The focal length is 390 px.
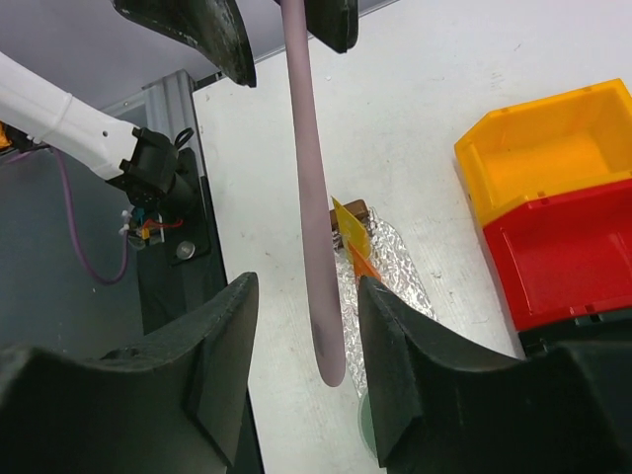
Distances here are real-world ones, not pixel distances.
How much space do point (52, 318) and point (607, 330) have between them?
73.3cm

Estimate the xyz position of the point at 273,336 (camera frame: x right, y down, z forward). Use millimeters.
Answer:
(-53, 130, 502)

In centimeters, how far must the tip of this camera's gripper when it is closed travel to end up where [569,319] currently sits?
32.1

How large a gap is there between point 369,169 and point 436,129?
11.0 cm

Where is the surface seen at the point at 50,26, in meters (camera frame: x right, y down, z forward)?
(-0.420, -0.334, 0.613)

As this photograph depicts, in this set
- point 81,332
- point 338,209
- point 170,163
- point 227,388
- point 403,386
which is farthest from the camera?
point 81,332

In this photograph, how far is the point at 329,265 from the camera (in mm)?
140

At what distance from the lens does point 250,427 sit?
467 millimetres

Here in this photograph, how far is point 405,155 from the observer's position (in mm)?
548

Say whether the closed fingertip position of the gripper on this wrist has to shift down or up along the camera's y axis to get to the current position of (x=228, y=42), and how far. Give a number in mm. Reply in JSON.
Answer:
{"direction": "up", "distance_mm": 64}

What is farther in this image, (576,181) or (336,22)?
(576,181)

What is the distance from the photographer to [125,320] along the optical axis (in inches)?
22.43

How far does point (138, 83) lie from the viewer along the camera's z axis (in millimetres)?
745

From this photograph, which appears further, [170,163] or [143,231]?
[143,231]

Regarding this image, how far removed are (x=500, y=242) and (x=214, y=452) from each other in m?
0.41

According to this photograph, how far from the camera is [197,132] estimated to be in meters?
0.67

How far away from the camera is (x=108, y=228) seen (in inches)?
25.45

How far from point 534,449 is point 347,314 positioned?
44.9 centimetres

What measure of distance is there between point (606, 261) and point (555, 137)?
16.3 centimetres

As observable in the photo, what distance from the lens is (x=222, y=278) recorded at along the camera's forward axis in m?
0.55

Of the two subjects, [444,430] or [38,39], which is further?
[38,39]

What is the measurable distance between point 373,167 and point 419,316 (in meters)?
0.47

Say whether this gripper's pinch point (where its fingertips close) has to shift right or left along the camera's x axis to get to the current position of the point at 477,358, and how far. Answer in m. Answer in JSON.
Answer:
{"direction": "right", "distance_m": 0.033}

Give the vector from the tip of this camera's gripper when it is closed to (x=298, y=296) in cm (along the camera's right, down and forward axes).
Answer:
(-1.7, 6.2, 36.3)

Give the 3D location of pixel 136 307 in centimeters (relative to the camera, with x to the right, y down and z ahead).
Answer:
(-26.3, 10.7, 57.4)

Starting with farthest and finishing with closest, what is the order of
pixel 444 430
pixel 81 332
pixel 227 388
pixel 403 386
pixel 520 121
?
pixel 81 332 > pixel 520 121 > pixel 227 388 > pixel 403 386 > pixel 444 430

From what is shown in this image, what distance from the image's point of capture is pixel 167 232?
60.0 cm
